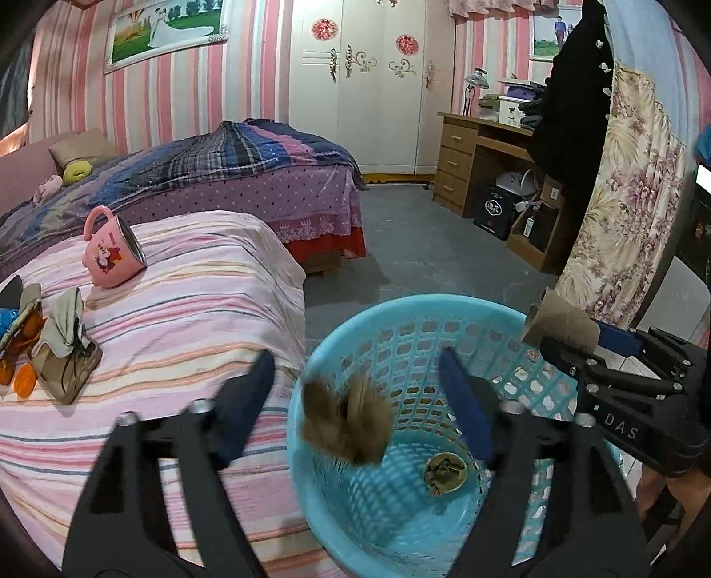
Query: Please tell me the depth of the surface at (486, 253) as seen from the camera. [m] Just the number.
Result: 1.40
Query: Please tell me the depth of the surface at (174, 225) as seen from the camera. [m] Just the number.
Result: 0.35
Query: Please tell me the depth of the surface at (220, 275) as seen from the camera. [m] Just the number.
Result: 0.27
